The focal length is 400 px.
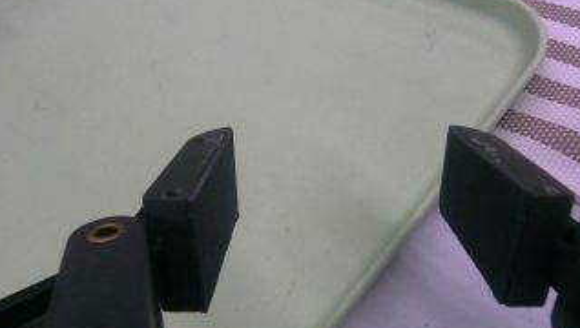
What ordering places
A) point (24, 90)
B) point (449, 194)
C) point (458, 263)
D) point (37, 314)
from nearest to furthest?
point (37, 314) → point (449, 194) → point (458, 263) → point (24, 90)

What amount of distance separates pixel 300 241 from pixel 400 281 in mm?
38

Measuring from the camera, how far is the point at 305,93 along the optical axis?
0.186m

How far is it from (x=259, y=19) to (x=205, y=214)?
0.561ft

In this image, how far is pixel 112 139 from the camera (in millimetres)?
201

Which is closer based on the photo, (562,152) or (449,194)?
(449,194)

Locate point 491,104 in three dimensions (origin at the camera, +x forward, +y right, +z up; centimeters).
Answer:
(15.5, 8.1, 2.4)

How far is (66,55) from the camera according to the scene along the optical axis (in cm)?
25.3

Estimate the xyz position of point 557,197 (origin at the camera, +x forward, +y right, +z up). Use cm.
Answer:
(7.1, 5.0, -0.6)

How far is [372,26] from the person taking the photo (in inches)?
7.81

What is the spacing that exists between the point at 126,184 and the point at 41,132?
0.246ft

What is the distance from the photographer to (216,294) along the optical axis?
0.143m

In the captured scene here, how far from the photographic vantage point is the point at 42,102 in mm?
233

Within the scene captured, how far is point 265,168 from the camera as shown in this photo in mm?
168

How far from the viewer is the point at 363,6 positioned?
0.685 feet

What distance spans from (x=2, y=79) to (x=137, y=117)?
118 mm

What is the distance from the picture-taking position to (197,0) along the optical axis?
0.821 feet

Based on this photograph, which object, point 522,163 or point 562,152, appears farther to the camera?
point 562,152

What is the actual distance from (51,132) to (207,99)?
88 millimetres

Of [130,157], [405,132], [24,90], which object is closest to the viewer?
[405,132]

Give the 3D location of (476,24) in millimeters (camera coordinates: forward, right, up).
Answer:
(181, 88, 66)

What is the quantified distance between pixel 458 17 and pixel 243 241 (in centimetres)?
14.5

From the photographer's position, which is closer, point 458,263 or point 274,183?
point 458,263
